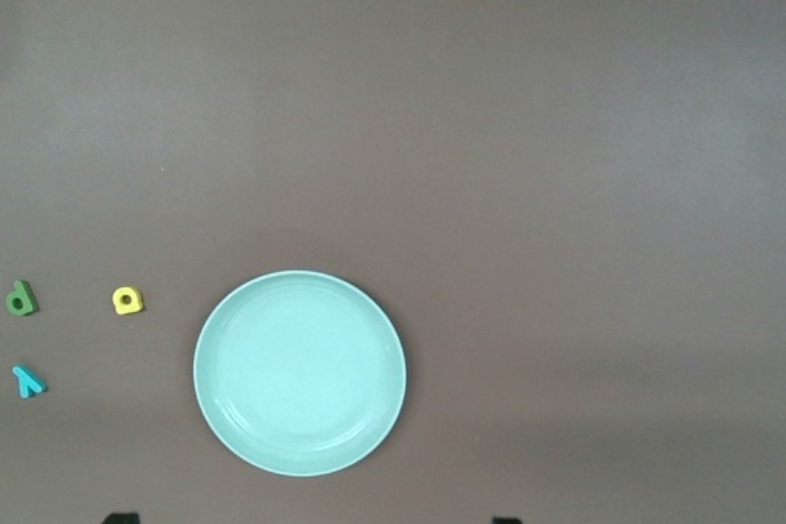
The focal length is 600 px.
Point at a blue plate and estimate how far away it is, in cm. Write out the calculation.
Location: (300, 369)
Edge pixels: (194, 373), (406, 373)
Apparent span = 406 - 194 = 212 px
Real span ≈ 19.9 cm
Depth = focal length · real span / apparent span = 600 · 19.9 / 212 = 56.3 cm
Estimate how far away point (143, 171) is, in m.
0.550
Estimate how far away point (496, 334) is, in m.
0.565
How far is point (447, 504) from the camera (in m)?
0.597
